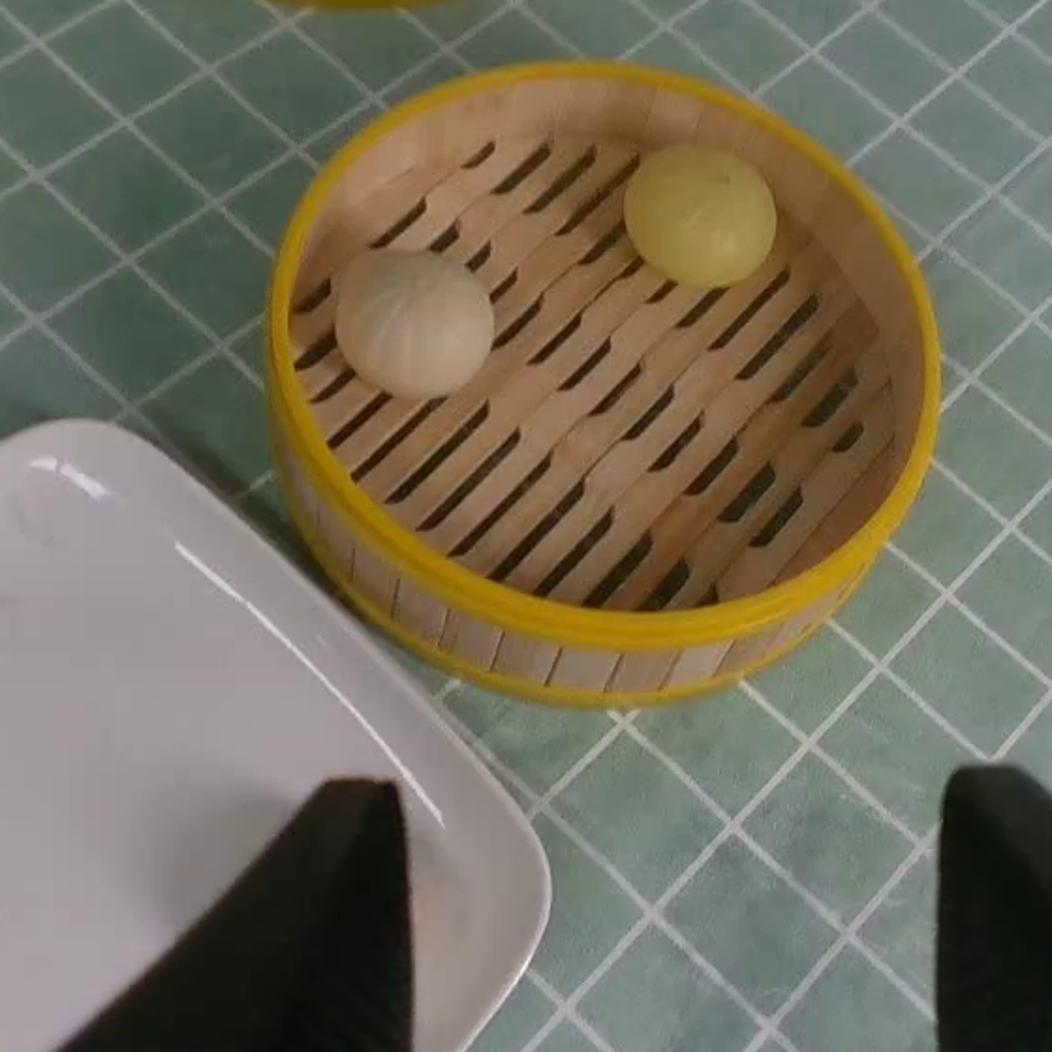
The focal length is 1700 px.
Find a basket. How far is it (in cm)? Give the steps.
Pixel: (603, 525)
Endpoints: (269, 385), (936, 385)
Size in the image = 936 - 269 = 667 px
True size ≈ 21.9 cm
Distance from the camera = focal length × true size / size in the image = 1700 × 21.9 / 667 = 55.8 cm
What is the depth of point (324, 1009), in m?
0.09
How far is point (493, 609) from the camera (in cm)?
50.3
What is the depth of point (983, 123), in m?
0.72
